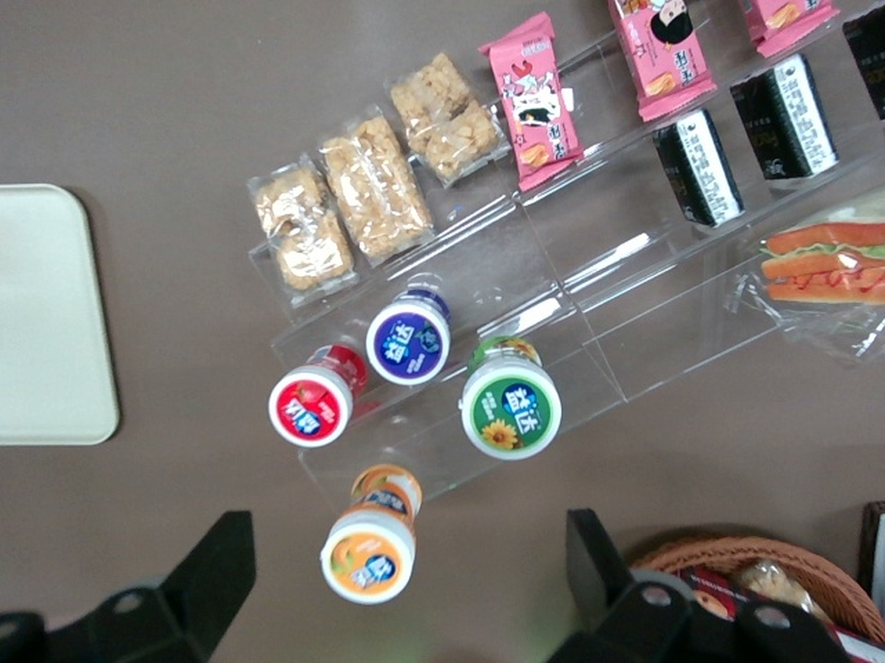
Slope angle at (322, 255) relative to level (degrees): 9
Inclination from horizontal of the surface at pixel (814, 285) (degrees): 67
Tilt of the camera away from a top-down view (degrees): 13
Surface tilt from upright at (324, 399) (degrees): 87
